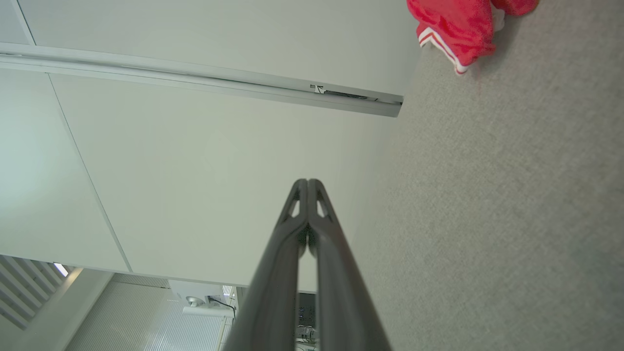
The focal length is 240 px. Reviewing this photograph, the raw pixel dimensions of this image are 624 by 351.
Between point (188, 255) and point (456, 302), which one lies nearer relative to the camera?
point (456, 302)

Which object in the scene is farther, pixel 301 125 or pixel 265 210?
pixel 265 210

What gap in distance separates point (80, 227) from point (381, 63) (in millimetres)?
1393

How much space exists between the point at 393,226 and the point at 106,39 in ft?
2.674

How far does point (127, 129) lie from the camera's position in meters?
0.754

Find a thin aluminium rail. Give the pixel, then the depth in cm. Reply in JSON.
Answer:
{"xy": [194, 81], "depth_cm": 66.4}

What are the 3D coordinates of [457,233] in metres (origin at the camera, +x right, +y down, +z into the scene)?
(0.129, 0.053, 0.206)

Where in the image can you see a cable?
[222,303]

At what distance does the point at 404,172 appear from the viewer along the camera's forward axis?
0.323 meters

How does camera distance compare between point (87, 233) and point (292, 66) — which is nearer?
point (292, 66)

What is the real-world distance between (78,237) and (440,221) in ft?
4.910

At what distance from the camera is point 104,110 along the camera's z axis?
28.23 inches

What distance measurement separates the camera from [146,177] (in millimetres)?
862

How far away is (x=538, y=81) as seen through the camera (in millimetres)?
151

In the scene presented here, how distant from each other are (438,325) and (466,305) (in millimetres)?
45

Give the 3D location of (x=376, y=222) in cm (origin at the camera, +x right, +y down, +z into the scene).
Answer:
(11.1, 8.2, 39.9)

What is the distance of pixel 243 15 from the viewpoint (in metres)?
0.564

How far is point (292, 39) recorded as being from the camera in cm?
59.3

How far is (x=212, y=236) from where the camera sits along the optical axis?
104.1 centimetres
